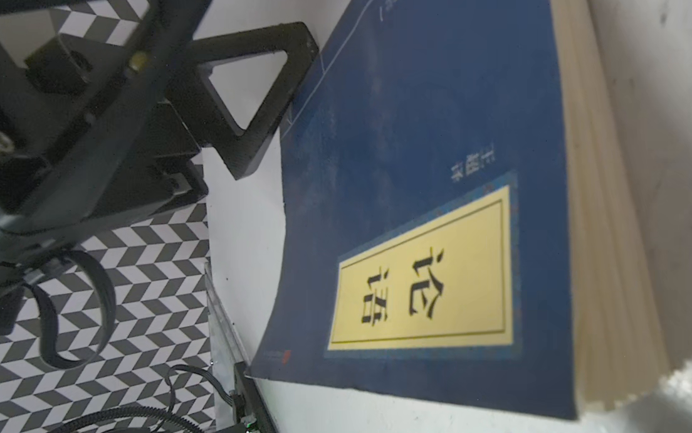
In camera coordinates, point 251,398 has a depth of fourteen inches.
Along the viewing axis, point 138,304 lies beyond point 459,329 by twenty-one inches.
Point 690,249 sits three inches from the camera.
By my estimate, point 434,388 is four inches from the camera.
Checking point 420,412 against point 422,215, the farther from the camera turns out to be point 420,412.
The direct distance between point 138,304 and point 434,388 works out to twenty-four inches.
